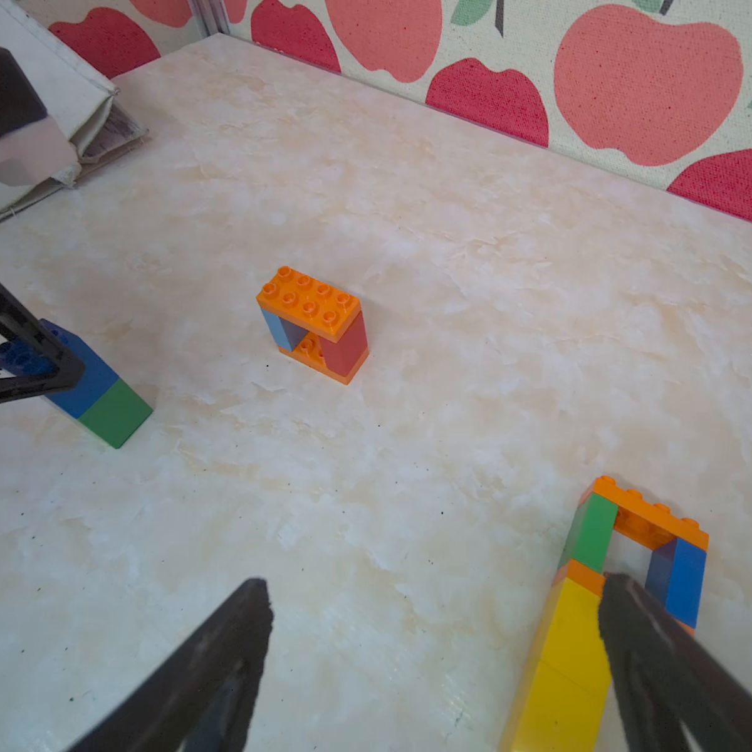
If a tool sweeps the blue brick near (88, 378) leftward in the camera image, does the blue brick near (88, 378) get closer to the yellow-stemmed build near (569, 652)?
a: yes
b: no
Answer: b: no
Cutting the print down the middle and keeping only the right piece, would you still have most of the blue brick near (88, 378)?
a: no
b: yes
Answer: a: no
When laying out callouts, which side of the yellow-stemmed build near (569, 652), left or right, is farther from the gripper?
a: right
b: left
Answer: a: right
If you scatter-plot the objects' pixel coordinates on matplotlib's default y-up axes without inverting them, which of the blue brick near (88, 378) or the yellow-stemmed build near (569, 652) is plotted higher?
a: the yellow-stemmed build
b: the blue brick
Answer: a: the yellow-stemmed build
